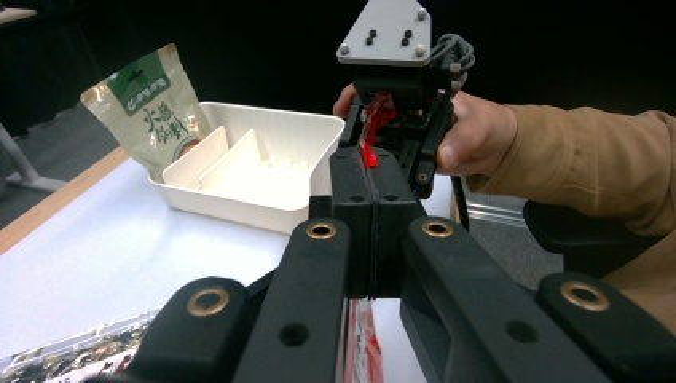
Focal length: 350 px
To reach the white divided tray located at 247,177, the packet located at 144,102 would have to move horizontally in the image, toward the right.
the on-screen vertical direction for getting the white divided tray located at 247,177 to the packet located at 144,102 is up
